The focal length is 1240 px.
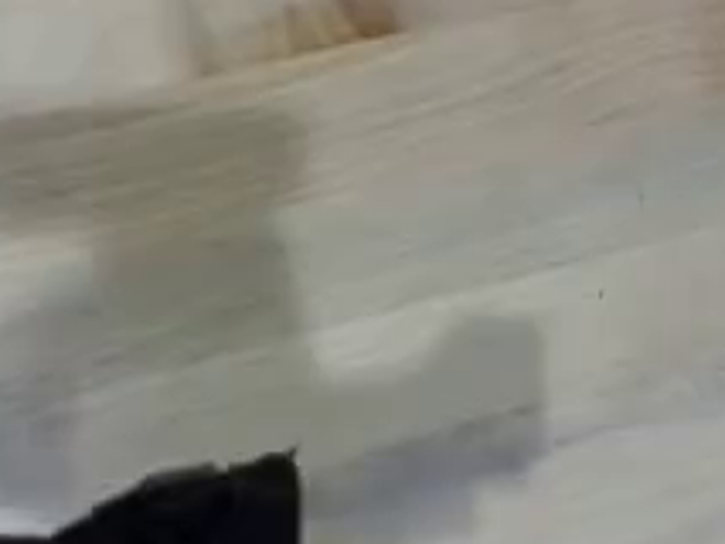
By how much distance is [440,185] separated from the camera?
1.438ft

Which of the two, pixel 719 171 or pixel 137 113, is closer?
pixel 137 113

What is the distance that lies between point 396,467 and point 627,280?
10.9cm

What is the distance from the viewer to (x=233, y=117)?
41.9cm

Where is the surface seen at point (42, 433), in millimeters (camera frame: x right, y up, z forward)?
(-107, -54, 406)

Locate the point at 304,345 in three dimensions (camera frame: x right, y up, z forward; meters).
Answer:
(-0.020, -0.025, 0.428)

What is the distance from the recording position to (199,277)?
1.371 feet

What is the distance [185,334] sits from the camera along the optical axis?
417 mm

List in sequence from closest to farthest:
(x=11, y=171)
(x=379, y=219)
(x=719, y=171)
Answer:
(x=11, y=171) → (x=379, y=219) → (x=719, y=171)

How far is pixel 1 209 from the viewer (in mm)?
401

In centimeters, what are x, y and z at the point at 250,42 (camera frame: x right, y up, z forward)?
(-3.8, 7.6, 42.0)

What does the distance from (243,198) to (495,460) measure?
0.131m

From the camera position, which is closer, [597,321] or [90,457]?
[90,457]

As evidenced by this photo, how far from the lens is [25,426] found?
1.327ft

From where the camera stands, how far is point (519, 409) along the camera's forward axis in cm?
44.8

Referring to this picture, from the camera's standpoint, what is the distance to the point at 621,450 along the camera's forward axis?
0.459 meters

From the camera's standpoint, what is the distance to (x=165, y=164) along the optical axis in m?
0.414

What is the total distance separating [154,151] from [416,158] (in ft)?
0.296

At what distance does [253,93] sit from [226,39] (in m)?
0.020

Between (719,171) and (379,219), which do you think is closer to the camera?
(379,219)

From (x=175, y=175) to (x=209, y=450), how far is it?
0.308ft

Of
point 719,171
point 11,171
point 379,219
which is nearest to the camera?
point 11,171

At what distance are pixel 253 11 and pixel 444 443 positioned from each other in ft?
0.533
